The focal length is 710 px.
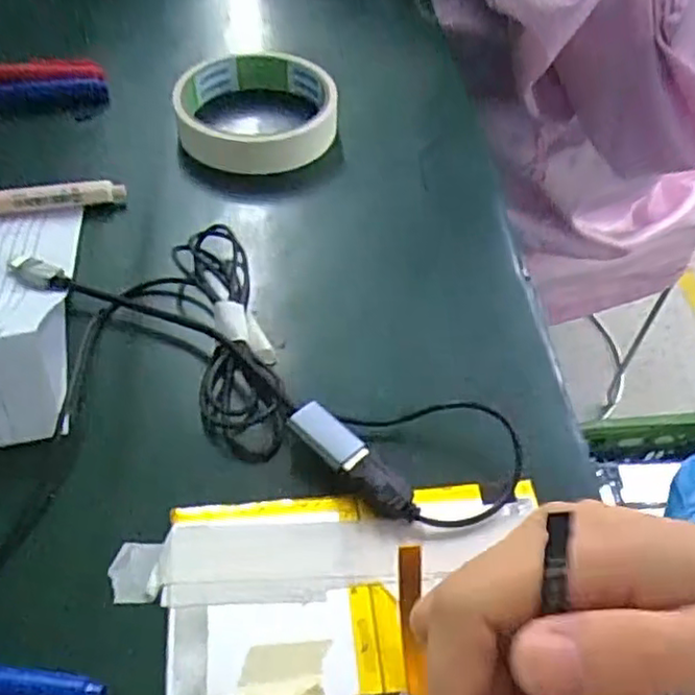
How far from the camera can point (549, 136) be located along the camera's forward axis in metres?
0.691

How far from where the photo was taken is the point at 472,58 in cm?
62.8

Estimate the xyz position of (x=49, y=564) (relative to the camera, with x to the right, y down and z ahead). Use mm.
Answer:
(-102, 74, 242)

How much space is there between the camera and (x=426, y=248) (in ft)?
2.808

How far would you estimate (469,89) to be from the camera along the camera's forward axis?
68.8cm

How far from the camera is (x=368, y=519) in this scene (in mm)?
248

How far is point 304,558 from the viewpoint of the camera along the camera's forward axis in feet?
0.785

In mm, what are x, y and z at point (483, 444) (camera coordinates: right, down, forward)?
(179, 127, 932)

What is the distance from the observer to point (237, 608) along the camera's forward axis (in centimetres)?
22.6

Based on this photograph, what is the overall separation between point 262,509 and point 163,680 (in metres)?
0.061

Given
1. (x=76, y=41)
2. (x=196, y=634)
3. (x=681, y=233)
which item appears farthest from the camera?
(x=681, y=233)

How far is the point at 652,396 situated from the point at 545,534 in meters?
1.193

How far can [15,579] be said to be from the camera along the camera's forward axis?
0.238 metres

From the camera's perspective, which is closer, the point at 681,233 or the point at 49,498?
the point at 49,498

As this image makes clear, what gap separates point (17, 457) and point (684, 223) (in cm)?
83.1

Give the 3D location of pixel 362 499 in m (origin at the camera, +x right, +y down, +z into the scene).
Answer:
(0.005, 0.055, 0.256)

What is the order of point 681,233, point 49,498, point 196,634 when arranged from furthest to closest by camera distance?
point 681,233, point 49,498, point 196,634

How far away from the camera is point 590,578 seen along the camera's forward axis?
0.517 feet

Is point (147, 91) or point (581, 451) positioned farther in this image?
point (581, 451)

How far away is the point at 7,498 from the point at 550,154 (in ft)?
2.014

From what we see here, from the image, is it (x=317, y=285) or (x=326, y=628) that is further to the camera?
(x=317, y=285)

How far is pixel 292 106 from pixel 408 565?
297mm

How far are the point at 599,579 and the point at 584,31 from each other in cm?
40.7
